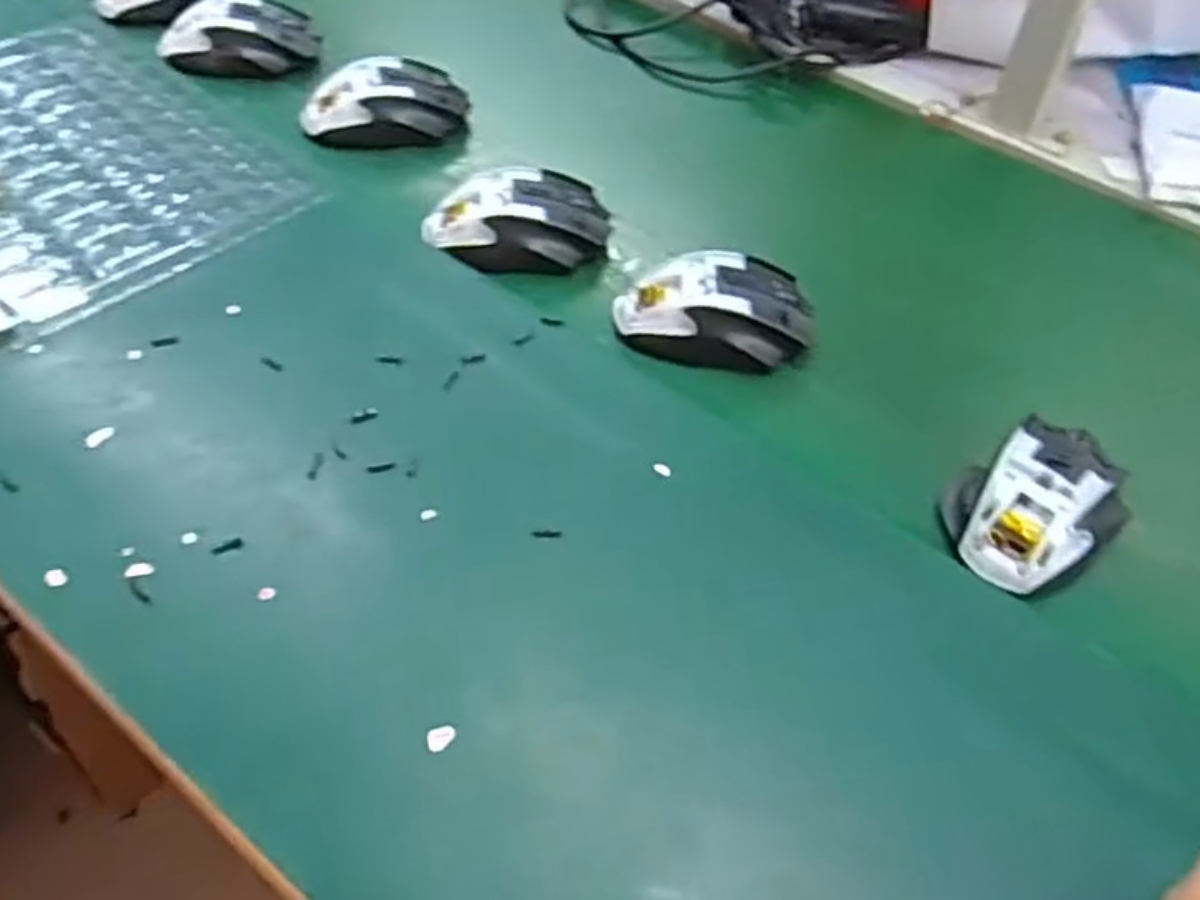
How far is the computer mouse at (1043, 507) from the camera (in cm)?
52.2
